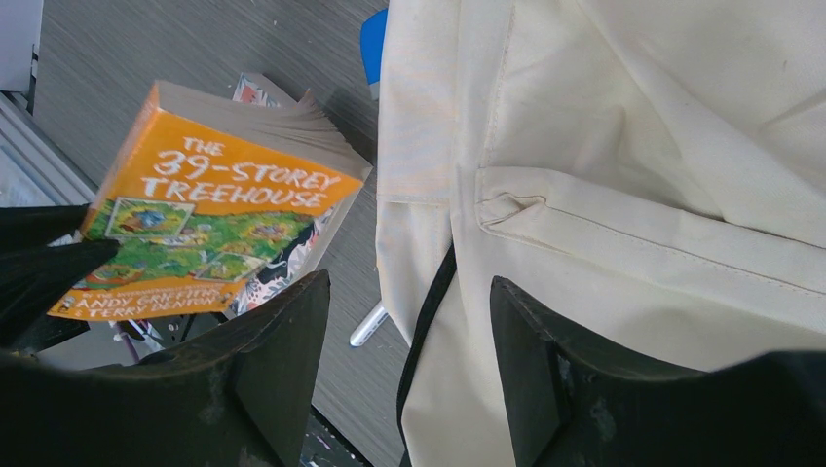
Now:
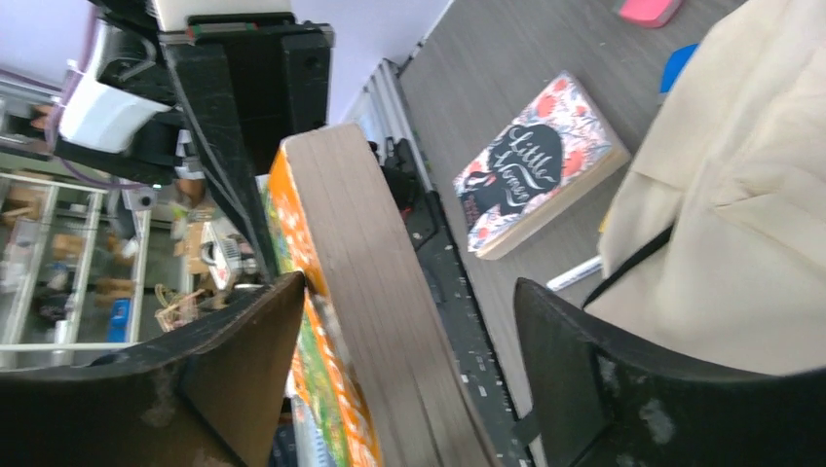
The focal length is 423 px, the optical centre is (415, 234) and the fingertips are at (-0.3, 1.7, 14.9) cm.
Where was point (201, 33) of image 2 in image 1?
out of view
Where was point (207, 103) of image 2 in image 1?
out of view
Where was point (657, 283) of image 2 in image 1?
[466, 333]
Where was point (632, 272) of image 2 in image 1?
[434, 325]
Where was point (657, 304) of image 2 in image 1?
[476, 364]
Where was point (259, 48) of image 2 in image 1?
out of view
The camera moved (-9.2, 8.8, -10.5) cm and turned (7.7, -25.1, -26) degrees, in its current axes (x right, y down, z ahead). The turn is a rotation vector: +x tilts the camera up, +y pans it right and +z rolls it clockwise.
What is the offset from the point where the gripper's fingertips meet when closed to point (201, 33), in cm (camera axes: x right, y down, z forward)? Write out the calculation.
Match in image 1: out of view, so can't triangulate
Depth by eye ≈ 18.2 cm
Right of the camera ≈ -9.3 cm
Down from the camera ≈ -8.8 cm
Offset = (right, down, depth) - fingertips = (-9.3, -8.8, 18.2) - (-0.3, 1.7, 14.9) = (-9.0, -10.5, 3.3) cm
Between the fingers? no
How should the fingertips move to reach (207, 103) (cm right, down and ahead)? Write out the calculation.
Match in image 1: out of view, so can't triangulate
Depth by eye ≈ 18.9 cm
Right of the camera = (x - centre x) × depth / focal length = (207 - 415) × 18.9 / 423 = -9.3 cm
Down from the camera = (y - centre y) × depth / focal length = (103 - 234) × 18.9 / 423 = -5.9 cm
Offset = (right, down, depth) - fingertips = (-9.3, -5.9, 18.9) - (-0.3, 1.7, 14.9) = (-9.0, -7.6, 4.0) cm
Between the fingers? no
